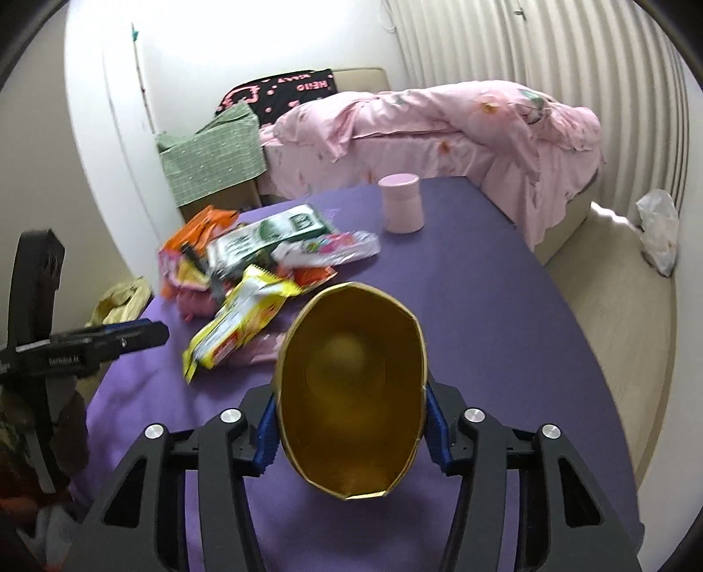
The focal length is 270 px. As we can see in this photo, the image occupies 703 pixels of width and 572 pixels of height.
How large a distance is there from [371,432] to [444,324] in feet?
0.405

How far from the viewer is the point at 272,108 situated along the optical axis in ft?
5.521

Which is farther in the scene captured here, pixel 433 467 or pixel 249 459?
pixel 433 467

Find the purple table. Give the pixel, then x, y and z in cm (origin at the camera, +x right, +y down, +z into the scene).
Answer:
(505, 308), at (13.2, 1.0, 20.9)

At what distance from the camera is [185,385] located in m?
0.208

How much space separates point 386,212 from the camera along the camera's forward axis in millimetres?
333

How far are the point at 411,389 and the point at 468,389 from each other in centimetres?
8.3

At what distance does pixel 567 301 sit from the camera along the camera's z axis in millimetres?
784

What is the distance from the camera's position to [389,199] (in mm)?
313

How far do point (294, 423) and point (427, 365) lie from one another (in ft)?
0.191

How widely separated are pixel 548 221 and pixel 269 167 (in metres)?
1.614

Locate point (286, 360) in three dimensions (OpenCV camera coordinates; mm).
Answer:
(-25, 24, 99)

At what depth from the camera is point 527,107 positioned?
12.39 inches

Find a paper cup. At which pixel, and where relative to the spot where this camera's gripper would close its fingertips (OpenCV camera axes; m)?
(351, 387), offset (-0.001, 0.008, -0.001)

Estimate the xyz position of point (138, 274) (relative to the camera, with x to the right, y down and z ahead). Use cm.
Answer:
(-46.3, -4.6, 45.4)

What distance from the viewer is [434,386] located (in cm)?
9.6

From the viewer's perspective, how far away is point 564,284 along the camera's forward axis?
2.751 ft

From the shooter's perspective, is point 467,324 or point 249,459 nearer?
point 249,459

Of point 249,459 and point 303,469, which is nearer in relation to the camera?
point 249,459
